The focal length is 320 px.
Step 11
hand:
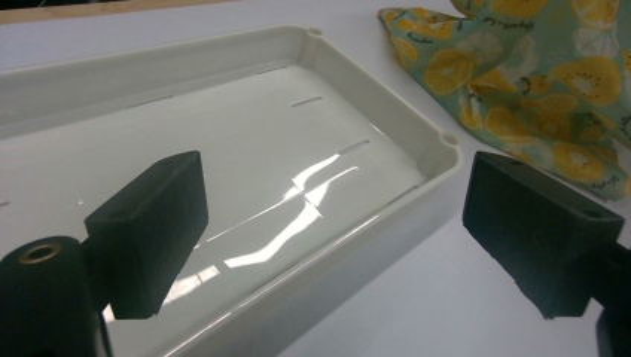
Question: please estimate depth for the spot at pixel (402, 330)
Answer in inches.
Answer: Approx. 7.1 inches

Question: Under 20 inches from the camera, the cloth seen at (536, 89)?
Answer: Yep

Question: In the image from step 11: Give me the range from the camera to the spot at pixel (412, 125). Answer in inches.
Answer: Approx. 10.2 inches

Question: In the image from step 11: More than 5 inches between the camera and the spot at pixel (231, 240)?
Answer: Yep

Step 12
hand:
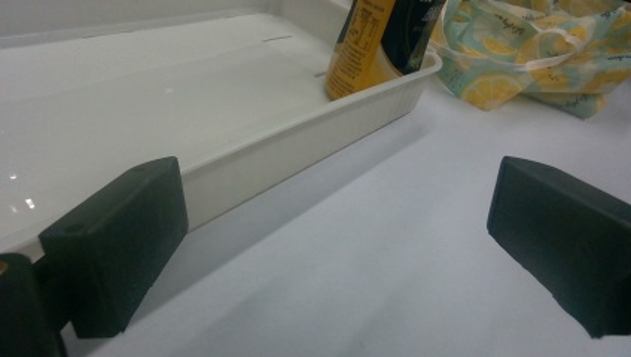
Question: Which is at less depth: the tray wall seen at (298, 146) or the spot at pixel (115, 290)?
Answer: The spot at pixel (115, 290)

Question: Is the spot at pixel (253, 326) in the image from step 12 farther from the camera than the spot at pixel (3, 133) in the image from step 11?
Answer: Nope

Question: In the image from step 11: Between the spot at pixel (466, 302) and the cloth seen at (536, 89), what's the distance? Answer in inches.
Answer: Approx. 8.1 inches

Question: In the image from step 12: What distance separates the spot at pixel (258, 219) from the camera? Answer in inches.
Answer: Approx. 5.8 inches

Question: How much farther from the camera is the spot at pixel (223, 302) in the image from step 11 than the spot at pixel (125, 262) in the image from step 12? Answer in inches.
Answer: 4.2 inches

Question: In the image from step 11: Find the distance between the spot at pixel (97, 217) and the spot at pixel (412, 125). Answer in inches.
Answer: Approx. 9.3 inches

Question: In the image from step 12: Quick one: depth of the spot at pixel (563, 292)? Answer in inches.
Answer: Approx. 2.7 inches

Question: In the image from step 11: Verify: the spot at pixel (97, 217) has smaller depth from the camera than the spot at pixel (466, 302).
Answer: Yep

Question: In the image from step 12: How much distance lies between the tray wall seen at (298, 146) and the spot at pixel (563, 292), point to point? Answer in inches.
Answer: Approx. 4.4 inches

